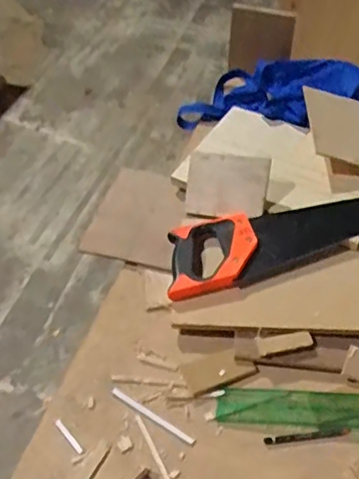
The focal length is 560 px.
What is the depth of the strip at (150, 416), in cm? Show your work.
Edge pixels: (111, 389), (194, 444)
Actual span ≈ 12.5 cm
Span in pixels = √((194 - 111)² + (444 - 389)²) = 100 px
Distance = focal length × actual span / span in pixels = 560 × 12.5 / 100 = 70.0 cm
